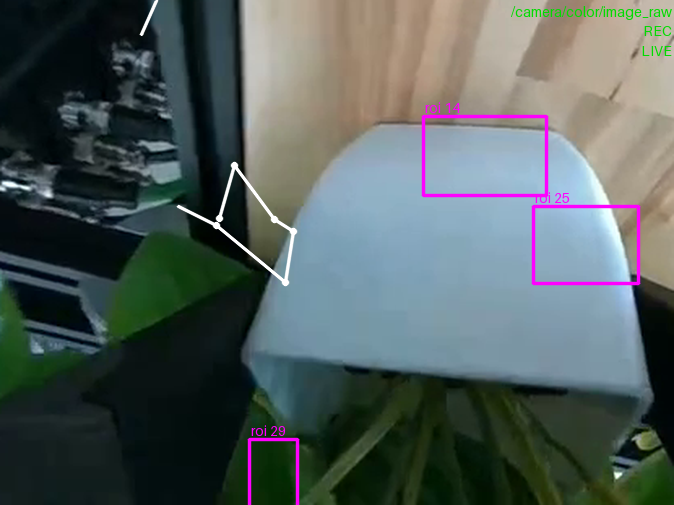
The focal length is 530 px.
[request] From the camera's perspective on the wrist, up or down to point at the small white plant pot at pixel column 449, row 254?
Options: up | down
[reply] up
